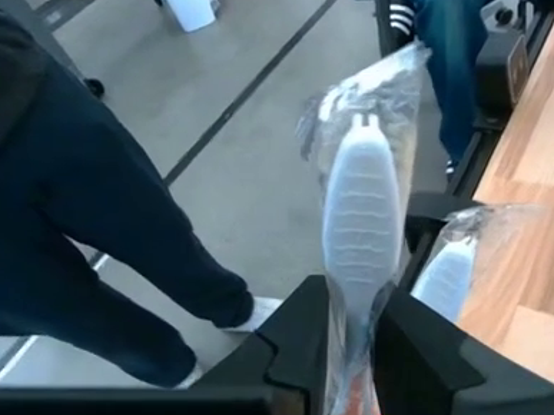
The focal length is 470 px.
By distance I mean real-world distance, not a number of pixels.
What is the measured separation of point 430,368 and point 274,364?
0.022 meters

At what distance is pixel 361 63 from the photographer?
2231mm

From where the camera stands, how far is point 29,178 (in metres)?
0.656

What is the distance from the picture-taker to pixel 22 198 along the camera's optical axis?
66.2cm

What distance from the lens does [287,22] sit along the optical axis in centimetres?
283.4

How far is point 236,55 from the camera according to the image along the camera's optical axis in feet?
9.121

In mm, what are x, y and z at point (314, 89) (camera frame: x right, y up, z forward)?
(182, 566, 2235)

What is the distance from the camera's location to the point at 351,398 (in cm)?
10.0

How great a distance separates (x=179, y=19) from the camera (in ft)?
10.514

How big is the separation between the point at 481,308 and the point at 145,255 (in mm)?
703

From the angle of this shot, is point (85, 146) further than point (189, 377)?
No

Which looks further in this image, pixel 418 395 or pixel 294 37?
pixel 294 37

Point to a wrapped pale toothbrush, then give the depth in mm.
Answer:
[358,205], 87 mm

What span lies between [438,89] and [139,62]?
8.086ft

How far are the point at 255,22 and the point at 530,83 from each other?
282.9 centimetres

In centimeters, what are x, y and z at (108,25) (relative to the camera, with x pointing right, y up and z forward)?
(-139.2, 151.0, 393.7)

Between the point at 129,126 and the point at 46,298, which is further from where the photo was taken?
the point at 129,126

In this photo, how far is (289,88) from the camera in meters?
2.317
